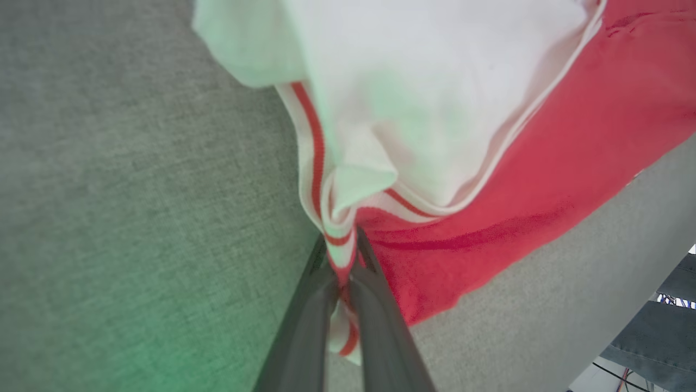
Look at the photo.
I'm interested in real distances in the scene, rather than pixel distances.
**Question:** Say how far point [199, 265] is from point [238, 89]. Roughly is fine. Write numbers in words.
**Answer:** fifty-six millimetres

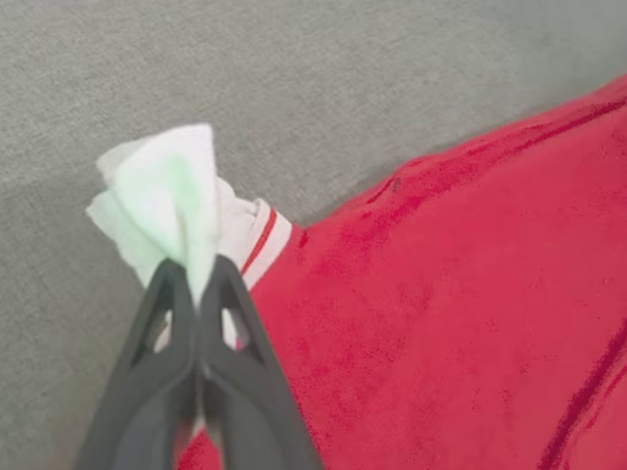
**Question:** Say how far point [57, 464] is from point [84, 132]. Roughly is fine. Write numbers in words.
**Answer:** one hundred thirty-three millimetres

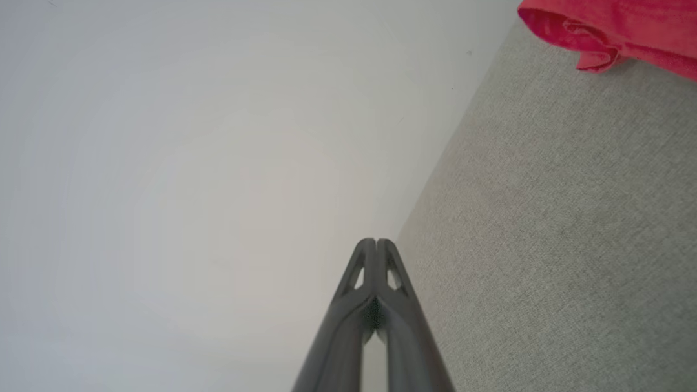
**Question:** Say how far point [33, 307] is from point [549, 374]. Roughly is fine. Write numbers in words.
**Answer:** nine hundred sixty-eight millimetres

